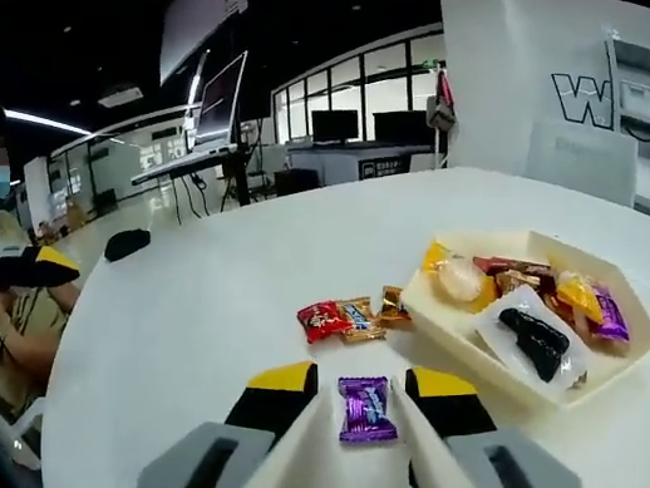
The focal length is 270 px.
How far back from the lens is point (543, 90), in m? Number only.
1.41
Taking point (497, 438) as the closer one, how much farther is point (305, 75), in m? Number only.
4.61
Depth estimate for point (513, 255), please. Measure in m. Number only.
0.22
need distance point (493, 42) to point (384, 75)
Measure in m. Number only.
2.06
